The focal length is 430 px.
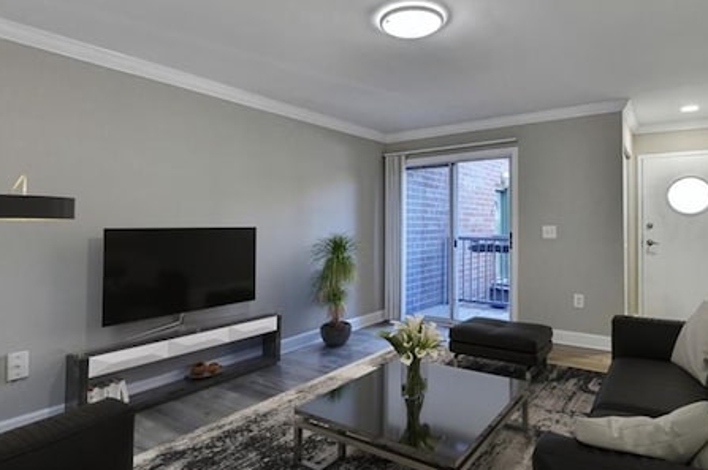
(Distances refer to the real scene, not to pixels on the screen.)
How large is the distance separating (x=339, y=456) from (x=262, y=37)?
2570 millimetres

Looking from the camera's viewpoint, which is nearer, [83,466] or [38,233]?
[83,466]

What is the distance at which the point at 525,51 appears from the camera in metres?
2.88

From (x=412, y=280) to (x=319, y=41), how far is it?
3.47 meters

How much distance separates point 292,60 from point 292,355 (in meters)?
2.69

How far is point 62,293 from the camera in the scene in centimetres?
310

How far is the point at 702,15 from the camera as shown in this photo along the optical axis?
225 cm

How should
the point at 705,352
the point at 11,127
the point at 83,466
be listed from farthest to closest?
the point at 11,127 → the point at 705,352 → the point at 83,466

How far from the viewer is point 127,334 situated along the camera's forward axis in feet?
11.2

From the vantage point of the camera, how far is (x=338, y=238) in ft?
15.4

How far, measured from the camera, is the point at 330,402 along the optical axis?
2.39m

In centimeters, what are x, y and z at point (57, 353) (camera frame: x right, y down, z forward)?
(-191, 77, 308)

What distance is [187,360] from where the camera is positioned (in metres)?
3.75

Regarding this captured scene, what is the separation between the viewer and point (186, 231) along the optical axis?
3502 mm

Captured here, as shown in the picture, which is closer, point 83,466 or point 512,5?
point 83,466

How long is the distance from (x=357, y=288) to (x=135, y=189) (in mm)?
2753

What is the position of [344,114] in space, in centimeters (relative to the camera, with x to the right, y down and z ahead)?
(-8, -133, 475)

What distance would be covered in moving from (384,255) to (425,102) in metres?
2.22

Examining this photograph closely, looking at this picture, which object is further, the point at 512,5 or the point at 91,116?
the point at 91,116

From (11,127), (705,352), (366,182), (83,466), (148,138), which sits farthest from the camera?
(366,182)

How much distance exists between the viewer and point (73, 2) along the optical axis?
2.51 m

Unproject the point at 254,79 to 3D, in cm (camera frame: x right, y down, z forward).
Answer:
(-82, -131, 371)

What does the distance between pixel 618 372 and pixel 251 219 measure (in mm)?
3198
